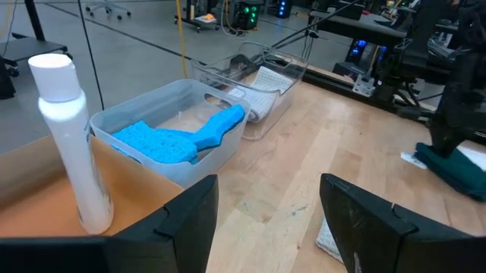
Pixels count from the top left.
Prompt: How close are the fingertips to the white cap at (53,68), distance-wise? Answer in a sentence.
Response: The white cap at (53,68) sits 16.9cm from the gripper's fingertips.

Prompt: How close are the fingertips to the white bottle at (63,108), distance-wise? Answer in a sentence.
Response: The white bottle at (63,108) sits 16.8cm from the gripper's fingertips.

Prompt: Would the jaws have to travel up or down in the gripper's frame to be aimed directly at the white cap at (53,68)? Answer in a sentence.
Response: To aim directly at the white cap at (53,68), the end effector must shift, in its own frame, up.

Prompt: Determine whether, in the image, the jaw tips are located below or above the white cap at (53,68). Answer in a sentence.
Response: In the image, the jaw tips are below the white cap at (53,68).

